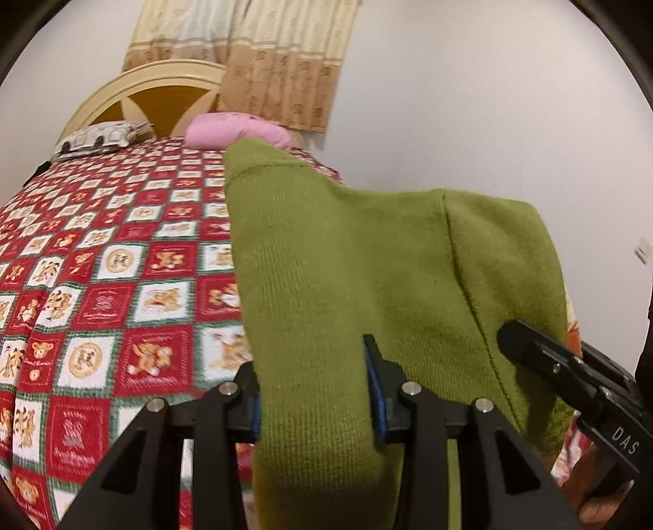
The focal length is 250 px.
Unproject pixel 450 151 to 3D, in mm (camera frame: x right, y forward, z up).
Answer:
(743, 1143, 717)

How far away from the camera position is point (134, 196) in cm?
46.3

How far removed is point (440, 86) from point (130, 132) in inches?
68.08

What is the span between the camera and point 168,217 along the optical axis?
0.416 m

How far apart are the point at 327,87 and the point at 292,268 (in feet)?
5.620

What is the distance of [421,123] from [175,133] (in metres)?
1.496

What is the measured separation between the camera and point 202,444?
0.050 metres

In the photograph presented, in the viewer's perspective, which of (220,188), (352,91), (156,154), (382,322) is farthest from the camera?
(352,91)

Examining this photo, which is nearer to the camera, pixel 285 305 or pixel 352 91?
pixel 285 305

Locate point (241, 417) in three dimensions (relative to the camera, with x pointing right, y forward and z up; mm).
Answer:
(-24, 67, -44)

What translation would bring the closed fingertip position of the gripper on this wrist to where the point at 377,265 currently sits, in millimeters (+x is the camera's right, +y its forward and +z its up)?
(35, 17, 42)

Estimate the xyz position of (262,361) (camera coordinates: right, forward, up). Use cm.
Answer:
(-2.0, 8.2, -2.9)

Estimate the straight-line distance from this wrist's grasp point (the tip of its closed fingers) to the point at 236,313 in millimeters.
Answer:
180

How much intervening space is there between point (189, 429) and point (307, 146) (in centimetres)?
180.5

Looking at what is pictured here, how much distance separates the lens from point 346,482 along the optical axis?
56 mm

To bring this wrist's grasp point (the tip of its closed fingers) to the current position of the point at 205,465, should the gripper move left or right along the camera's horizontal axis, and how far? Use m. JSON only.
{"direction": "left", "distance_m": 0.027}

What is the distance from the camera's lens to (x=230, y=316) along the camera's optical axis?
275mm

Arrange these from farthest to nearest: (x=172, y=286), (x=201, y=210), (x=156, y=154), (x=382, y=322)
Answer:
(x=156, y=154) → (x=201, y=210) → (x=172, y=286) → (x=382, y=322)

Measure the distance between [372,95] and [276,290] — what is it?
76.92 inches

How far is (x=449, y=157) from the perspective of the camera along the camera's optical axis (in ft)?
3.816

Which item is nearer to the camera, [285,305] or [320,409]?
[320,409]

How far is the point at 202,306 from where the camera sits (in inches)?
10.81

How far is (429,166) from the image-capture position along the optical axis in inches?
50.84

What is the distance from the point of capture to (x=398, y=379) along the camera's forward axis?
80 mm

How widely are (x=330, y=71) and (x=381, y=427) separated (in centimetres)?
180.4

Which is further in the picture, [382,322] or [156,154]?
[156,154]

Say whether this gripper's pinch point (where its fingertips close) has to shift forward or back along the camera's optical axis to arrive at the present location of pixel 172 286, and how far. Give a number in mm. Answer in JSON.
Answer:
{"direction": "forward", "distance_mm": 155}
